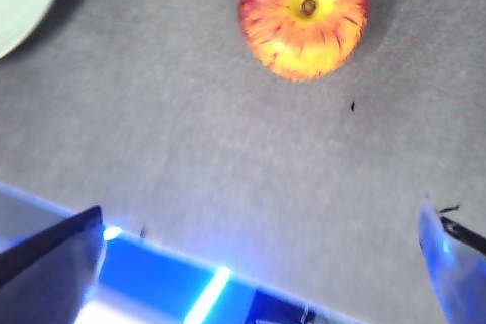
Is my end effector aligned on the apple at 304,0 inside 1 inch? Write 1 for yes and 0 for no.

0

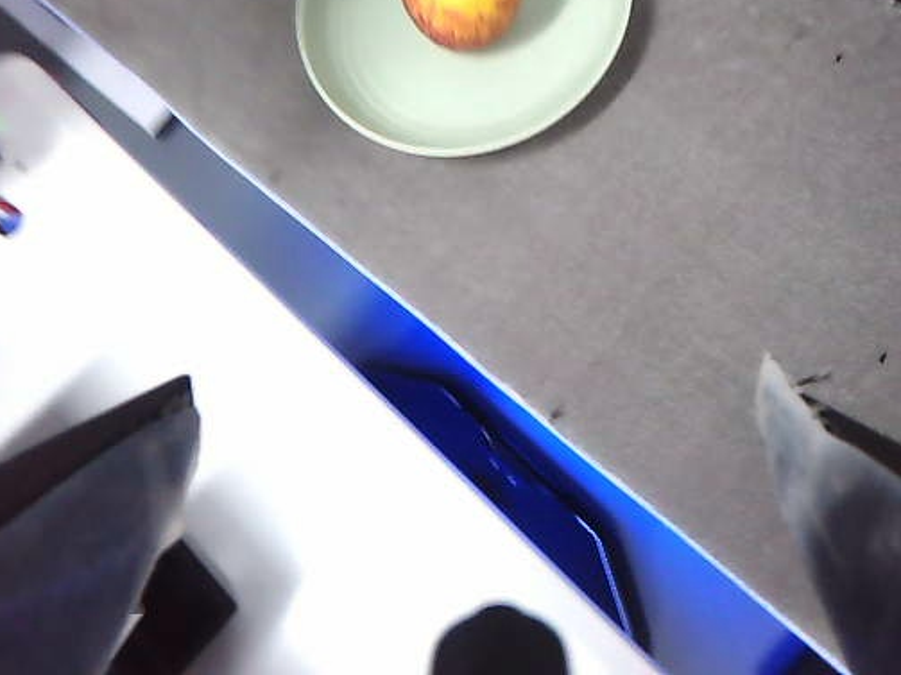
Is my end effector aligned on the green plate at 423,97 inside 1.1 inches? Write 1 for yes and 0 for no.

0

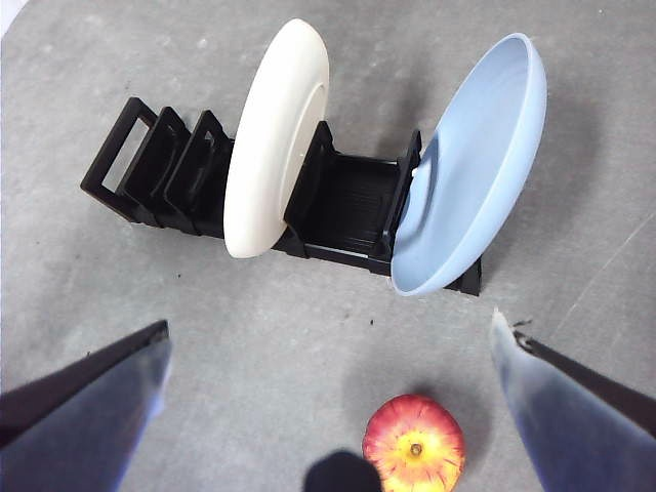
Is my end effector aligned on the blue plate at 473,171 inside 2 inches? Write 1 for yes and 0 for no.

0

